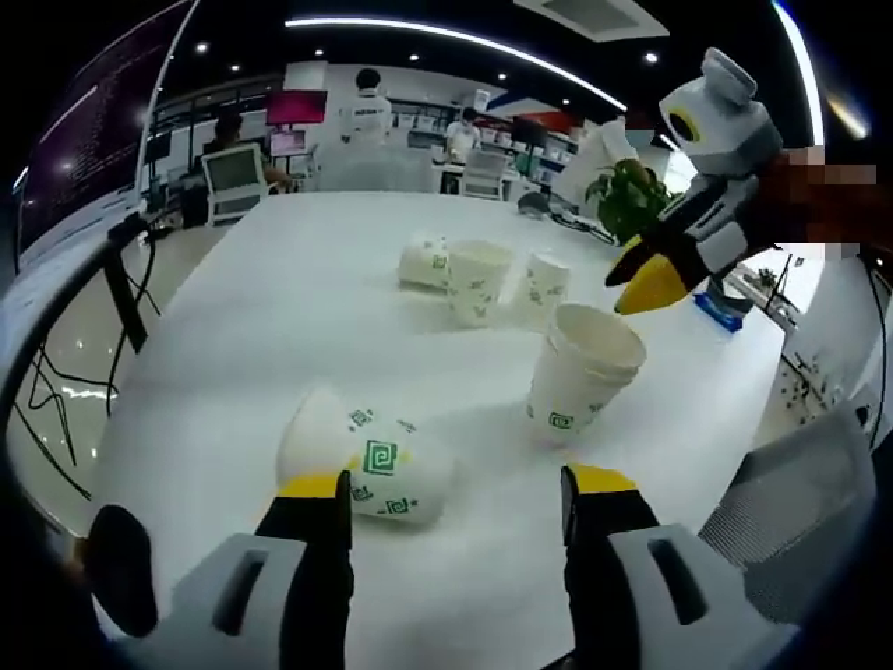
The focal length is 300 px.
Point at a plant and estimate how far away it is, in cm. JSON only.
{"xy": [631, 194], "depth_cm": 62.8}
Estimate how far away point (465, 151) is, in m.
3.536
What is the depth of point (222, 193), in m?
1.235
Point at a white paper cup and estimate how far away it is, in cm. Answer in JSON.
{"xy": [423, 258], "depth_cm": 36.1}
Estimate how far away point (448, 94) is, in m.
4.020
